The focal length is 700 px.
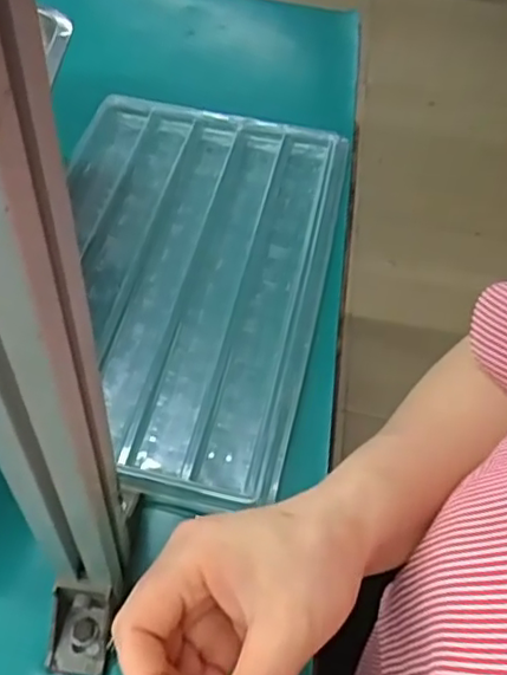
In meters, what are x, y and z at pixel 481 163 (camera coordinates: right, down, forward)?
(0.581, -0.446, 1.800)

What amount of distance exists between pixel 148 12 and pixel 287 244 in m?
0.290

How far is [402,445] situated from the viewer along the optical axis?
1.082 ft

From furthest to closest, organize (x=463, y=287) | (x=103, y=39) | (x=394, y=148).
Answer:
1. (x=394, y=148)
2. (x=463, y=287)
3. (x=103, y=39)

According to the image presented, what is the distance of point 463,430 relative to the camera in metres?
0.339

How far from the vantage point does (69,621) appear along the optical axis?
0.358 metres

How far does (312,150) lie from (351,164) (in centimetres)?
3.8

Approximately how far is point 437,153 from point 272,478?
1.569 m

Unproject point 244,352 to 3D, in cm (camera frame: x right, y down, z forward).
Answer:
(-0.6, 0.9, 45.4)

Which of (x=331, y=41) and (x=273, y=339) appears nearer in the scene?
(x=273, y=339)

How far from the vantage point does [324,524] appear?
0.283 meters

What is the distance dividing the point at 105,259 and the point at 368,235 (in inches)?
42.95

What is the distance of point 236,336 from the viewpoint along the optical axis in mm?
460

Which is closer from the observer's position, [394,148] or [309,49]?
[309,49]

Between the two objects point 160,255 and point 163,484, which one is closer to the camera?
point 163,484

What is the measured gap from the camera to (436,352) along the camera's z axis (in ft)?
4.617

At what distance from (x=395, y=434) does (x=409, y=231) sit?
127.1 cm

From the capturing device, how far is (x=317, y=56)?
0.659m

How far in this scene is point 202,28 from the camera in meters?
0.646

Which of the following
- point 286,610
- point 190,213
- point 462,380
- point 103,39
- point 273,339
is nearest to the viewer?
point 286,610

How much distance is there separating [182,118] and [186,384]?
252 mm

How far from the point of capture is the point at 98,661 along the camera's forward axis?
1.161ft

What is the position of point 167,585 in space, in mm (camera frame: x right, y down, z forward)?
(-32, 89, 259)
